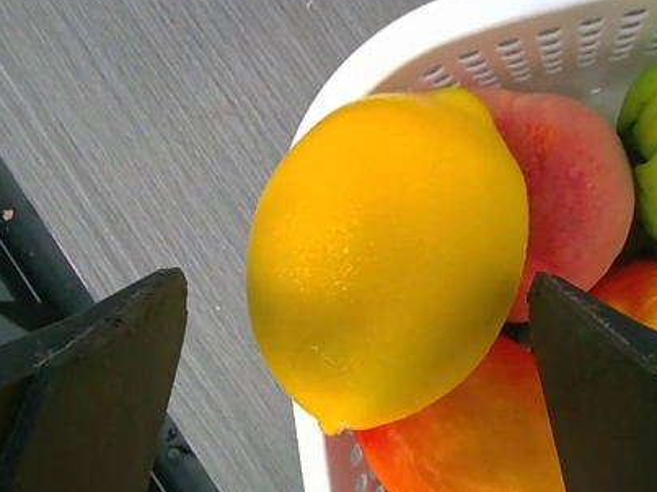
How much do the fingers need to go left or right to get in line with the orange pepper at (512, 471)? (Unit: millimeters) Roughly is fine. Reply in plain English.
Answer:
I'd say 39 mm to the right.
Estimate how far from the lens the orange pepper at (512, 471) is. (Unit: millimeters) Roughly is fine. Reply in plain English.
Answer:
Estimated at 158 mm.
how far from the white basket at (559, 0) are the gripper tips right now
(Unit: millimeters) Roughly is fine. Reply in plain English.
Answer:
The white basket at (559, 0) is 88 mm away.
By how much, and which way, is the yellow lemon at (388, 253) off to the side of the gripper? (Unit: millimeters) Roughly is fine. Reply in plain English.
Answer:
Should be 8 mm to the right.
